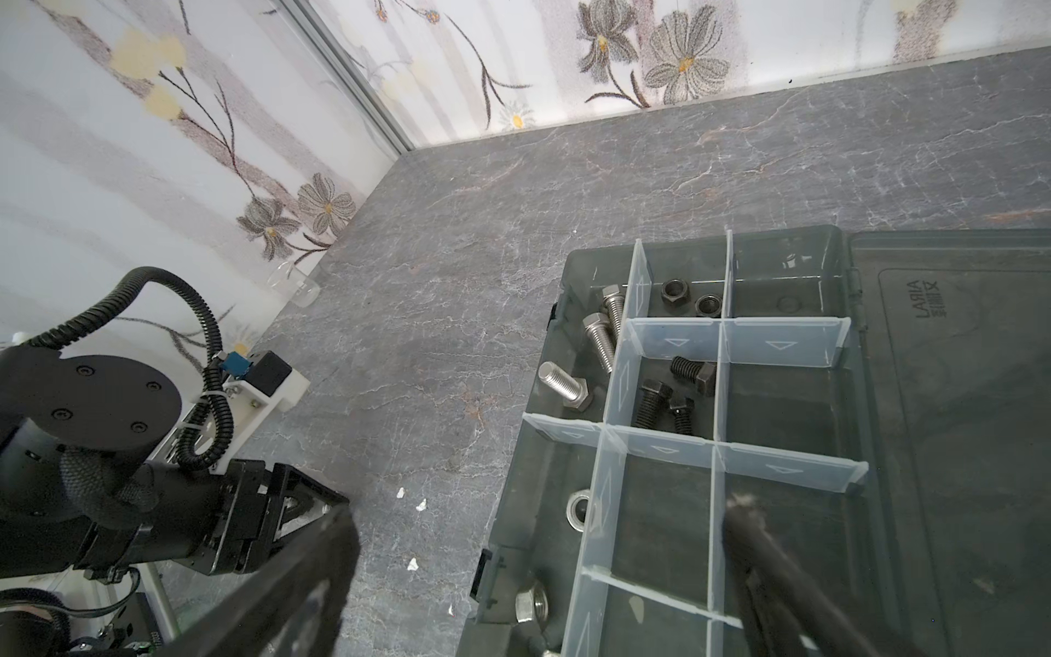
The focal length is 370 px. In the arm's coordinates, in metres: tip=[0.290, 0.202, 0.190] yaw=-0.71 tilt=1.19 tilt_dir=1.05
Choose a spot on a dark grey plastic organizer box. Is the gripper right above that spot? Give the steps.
Dark grey plastic organizer box: at (654, 614)
Going straight down, the gripper lands at: (665, 593)
Error right in the image ≈ -0.008 m
Error up in the image ≈ -0.009 m
Image right, in the arm's axes = (cos(yaw), sin(yaw)) = (cos(-0.71), sin(-0.71)) = (0.758, -0.652)
Image up, in the arm's axes = (-sin(yaw), cos(yaw)) = (0.652, 0.758)
Move = error right * image right + error up * image up = -0.008 * (0.758, -0.652) + (-0.009) * (0.652, 0.758) = (-0.012, -0.002) m
New position = tip + move = (0.290, 0.202) + (-0.012, -0.002) = (0.278, 0.200) m
Length of the move = sqrt((-0.012)^2 + (-0.002)^2) = 0.012 m
Lined up (within 0.02 m)? 0.012 < 0.02, so yes
